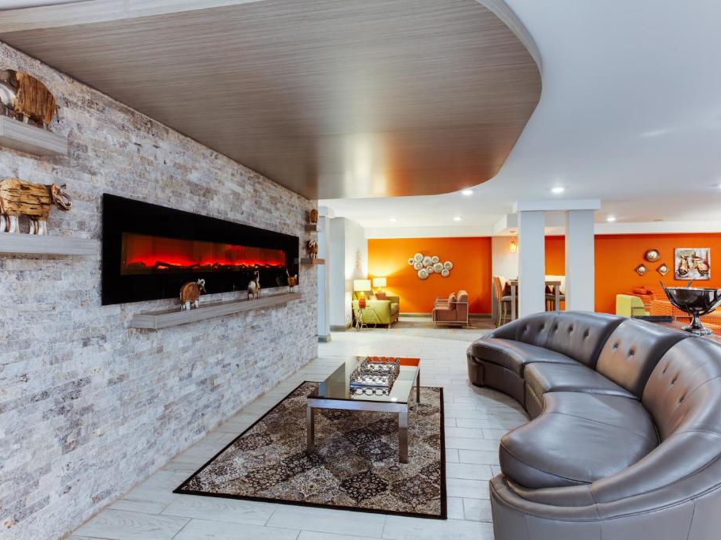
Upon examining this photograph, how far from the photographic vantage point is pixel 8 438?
186 cm

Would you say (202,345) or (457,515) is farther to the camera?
(202,345)

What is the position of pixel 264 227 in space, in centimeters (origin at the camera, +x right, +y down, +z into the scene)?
(-103, -46, 438)

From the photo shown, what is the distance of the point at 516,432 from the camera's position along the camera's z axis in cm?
209

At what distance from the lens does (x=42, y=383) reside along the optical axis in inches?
78.8

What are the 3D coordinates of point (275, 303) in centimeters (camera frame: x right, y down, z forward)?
(-86, 34, 407)

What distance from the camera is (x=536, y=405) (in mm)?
3202

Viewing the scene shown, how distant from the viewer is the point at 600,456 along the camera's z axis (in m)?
1.80

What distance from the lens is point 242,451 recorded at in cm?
298

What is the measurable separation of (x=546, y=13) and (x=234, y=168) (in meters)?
2.86

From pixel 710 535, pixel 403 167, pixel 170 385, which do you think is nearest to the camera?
pixel 710 535

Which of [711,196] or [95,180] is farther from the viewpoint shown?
[711,196]

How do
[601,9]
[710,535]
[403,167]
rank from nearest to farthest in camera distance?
[710,535] < [601,9] < [403,167]

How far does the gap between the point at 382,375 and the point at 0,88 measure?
9.02 ft

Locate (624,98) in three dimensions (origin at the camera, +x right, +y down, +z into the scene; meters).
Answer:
(1.73, -1.13, 2.55)

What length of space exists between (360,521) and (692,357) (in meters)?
2.08

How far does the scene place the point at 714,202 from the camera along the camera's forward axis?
6.59m

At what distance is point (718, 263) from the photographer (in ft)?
31.8

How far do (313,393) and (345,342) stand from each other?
14.3 feet

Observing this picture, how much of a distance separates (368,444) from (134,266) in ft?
6.74

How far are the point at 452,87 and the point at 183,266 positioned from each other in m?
2.25

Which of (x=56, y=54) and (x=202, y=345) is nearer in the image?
(x=56, y=54)

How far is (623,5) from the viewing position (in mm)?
1619
